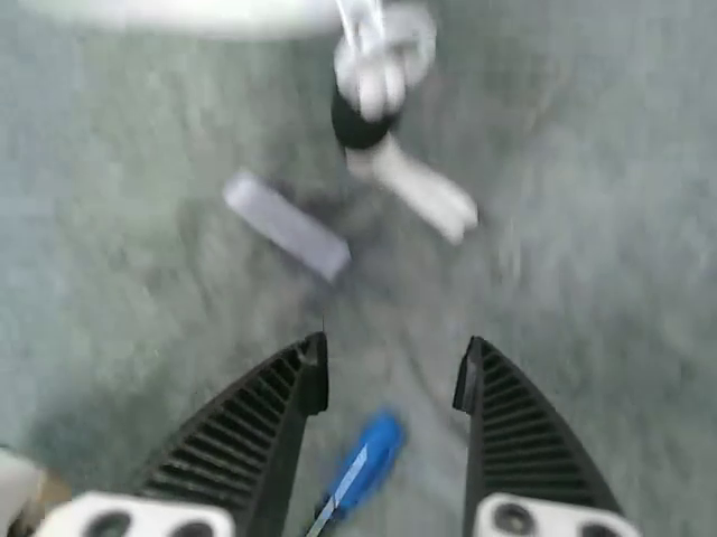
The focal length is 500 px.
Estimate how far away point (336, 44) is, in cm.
24.9
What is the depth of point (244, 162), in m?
0.24
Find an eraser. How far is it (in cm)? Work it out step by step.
Location: (286, 227)
Opposite edges: (273, 242), (298, 208)
Span in pixels = sqrt((298 - 273)^2 + (242 - 208)^2) = 42 px
Physical span: about 1.9 cm
Distance from the camera = focal length * physical span / span in pixels = 500 * 1.9 / 42 = 22.6 cm
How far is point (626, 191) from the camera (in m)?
0.22
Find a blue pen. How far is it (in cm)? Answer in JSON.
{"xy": [359, 473], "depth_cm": 20.3}
